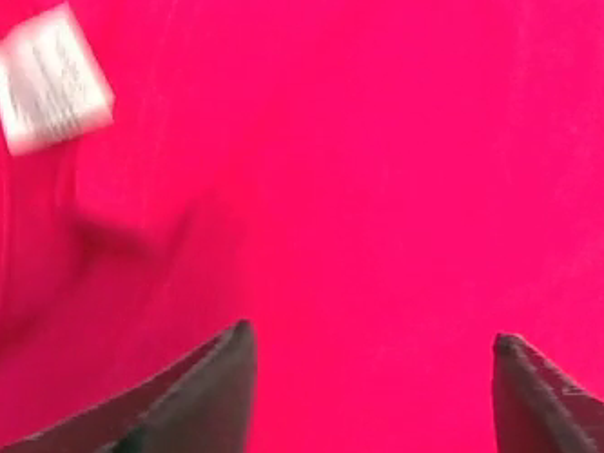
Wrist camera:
Input: I'd like the distance from the camera to the surface at x=565, y=174.
Output: 35.1 cm
Input: What's the depth of the point @ x=457, y=95 in this frame?
Output: 30.9 cm
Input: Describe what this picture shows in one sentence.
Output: A blurry close-up shows bright pinkish-red material with some folds, a pale square patch at the upper left, and two dark gripper fingers at the bottom.
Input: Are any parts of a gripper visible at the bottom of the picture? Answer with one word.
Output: Yes
Input: Can you tell me whether the surface at x=481, y=450 or the surface at x=149, y=127 is closer to the camera?
Output: The surface at x=149, y=127
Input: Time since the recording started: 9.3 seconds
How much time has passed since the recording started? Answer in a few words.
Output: 9.3 seconds
Input: Please tell me the depth of the surface at x=418, y=392 as seen from the camera.
Output: 28.2 cm
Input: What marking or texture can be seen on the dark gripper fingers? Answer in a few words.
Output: Ridges along their edges
